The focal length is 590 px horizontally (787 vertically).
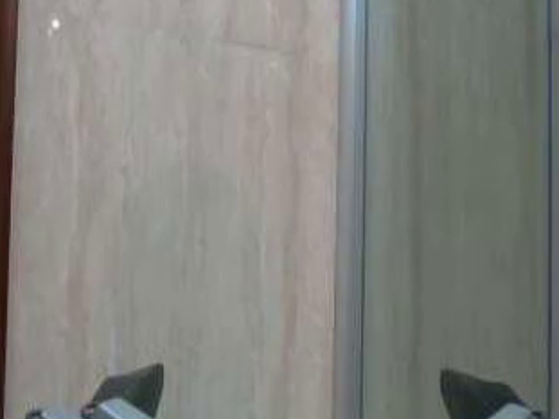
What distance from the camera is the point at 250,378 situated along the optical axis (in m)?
0.906

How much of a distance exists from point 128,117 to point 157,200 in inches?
3.86

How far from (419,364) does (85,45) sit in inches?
22.75

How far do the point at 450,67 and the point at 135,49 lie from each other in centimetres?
44.8

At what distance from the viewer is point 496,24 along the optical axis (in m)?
0.733

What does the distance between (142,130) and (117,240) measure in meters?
0.124

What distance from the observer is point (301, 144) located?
95.3cm

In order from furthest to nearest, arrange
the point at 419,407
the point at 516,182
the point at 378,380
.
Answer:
1. the point at 378,380
2. the point at 419,407
3. the point at 516,182

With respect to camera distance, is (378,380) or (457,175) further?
(378,380)

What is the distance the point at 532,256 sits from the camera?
2.184 feet

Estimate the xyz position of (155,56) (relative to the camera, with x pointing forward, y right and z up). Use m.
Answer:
(0.854, -0.183, 0.170)

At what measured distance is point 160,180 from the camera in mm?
852

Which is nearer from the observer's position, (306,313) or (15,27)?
(15,27)

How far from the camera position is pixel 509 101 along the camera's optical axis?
70.8 centimetres

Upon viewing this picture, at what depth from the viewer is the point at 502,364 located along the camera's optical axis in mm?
701

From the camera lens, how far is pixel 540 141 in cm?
66.5

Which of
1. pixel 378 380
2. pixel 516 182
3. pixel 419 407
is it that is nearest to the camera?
pixel 516 182

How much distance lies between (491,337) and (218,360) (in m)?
0.393

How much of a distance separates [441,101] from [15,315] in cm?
61.6

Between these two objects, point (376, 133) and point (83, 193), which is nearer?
point (83, 193)

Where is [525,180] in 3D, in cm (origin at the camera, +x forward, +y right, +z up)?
(68.1, 28.6, 2.6)

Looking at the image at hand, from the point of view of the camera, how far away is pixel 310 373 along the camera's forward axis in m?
0.951

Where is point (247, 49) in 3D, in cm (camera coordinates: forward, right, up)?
(91.6, -5.1, 19.0)
